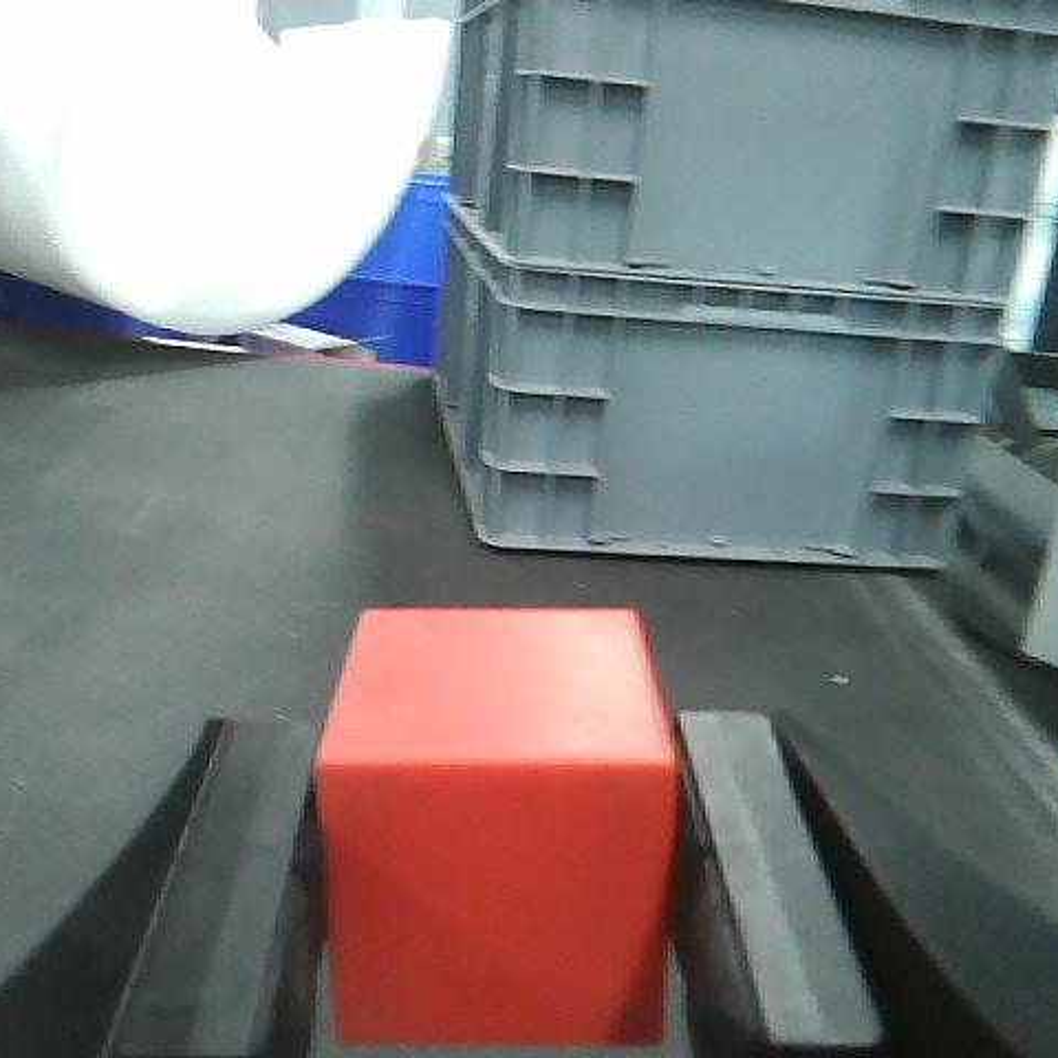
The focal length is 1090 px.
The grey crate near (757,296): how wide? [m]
0.217 m
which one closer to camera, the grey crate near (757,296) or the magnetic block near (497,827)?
the magnetic block
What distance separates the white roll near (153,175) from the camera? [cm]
118.0 cm
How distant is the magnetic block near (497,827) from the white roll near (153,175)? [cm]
119.7 cm
